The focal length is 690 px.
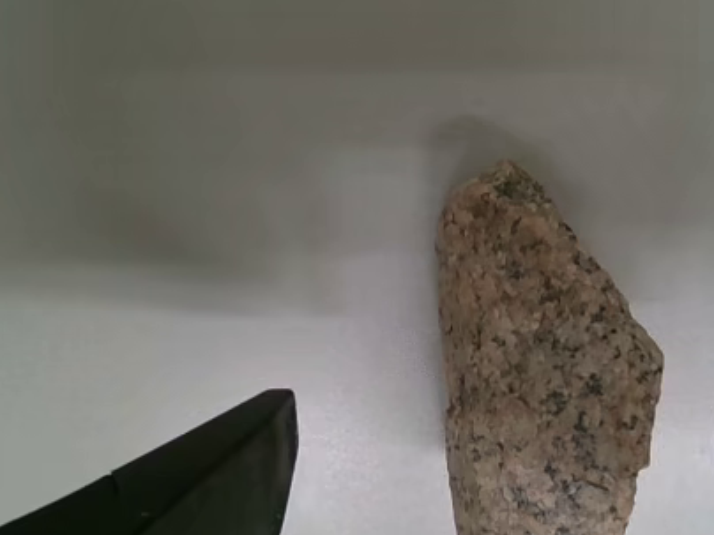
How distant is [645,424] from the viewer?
0.314ft

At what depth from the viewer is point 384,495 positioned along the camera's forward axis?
145mm

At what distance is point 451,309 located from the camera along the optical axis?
4.78 inches

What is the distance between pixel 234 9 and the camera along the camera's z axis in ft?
0.402

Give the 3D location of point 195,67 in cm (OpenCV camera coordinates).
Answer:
(-2.7, -3.4, 12.5)

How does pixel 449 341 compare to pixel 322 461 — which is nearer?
pixel 449 341

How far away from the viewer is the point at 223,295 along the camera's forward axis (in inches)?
5.34

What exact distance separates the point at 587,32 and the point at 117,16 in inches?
3.17

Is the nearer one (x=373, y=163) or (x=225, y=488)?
(x=225, y=488)

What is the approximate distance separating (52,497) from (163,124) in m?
0.080

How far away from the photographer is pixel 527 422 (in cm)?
10.6

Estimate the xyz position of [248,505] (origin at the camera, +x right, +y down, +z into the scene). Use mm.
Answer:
(-14, 30, 89)

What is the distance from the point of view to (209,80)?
0.412ft

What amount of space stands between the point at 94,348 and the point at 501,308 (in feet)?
0.261

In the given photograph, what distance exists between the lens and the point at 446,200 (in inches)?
5.06

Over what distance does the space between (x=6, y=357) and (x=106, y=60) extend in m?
0.060

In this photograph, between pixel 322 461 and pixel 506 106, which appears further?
pixel 322 461

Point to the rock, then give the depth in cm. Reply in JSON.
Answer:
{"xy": [545, 392], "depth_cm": 10.4}
